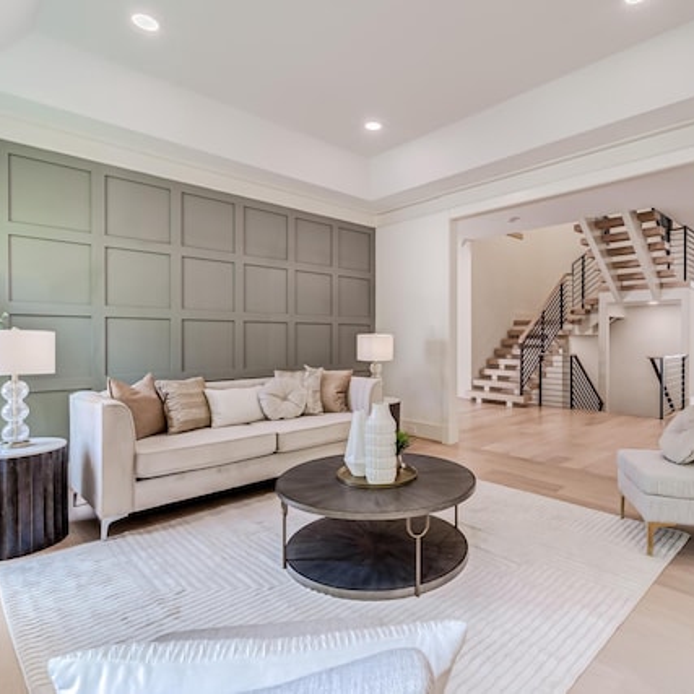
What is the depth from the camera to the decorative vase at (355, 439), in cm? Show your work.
Opposite edges: (356, 410), (353, 476)
Physical span parallel to the image plane ≈ 37.6 cm
Apparent span = √((356 − 353)² + (476 − 410)²) = 66 px
Focal length ≈ 450 px
Depth = focal length × physical span ÷ apparent span = 450 × 37.6 ÷ 66 = 256.4 cm
